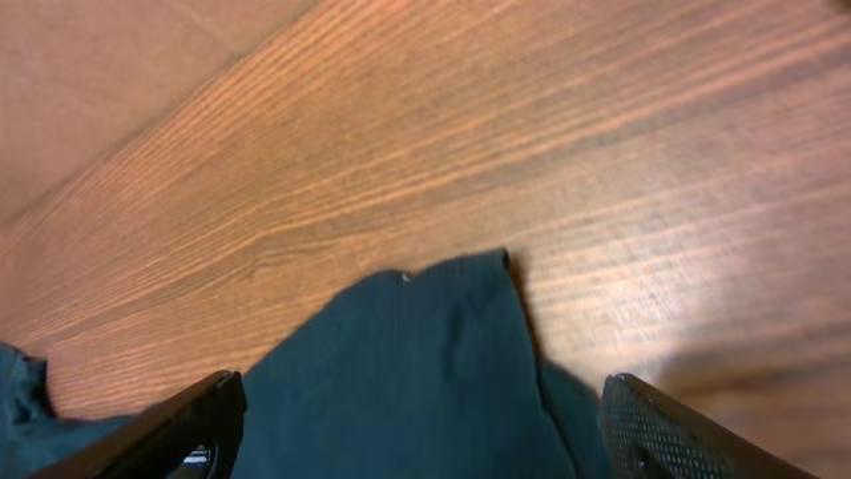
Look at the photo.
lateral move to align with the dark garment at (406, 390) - Left by 0.007 metres
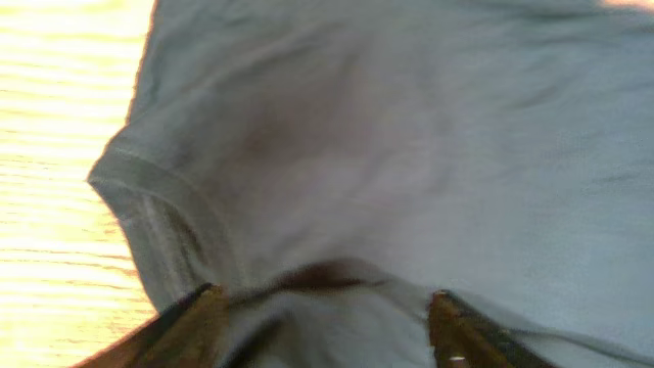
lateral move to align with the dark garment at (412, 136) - Right by 0.043 metres
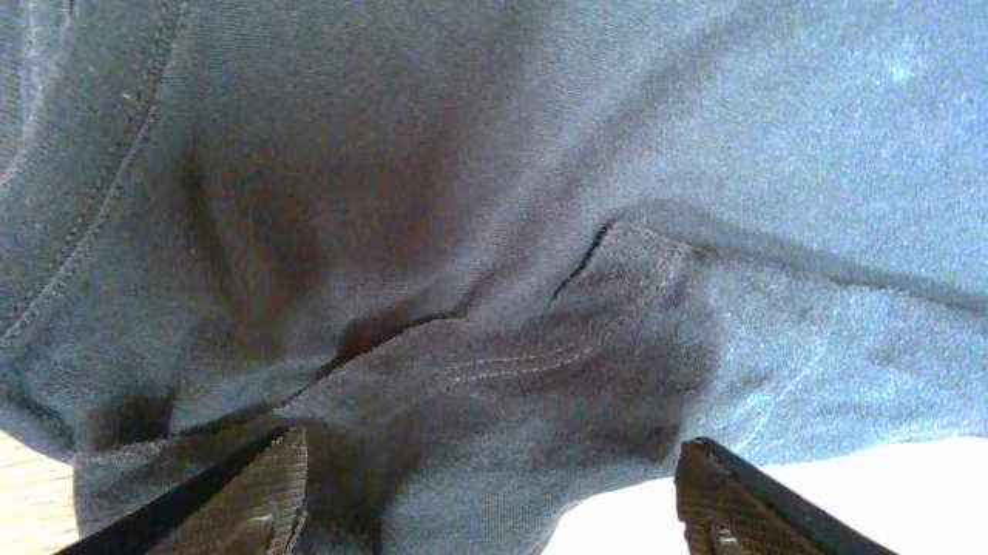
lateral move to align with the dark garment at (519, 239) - Right by 0.006 metres
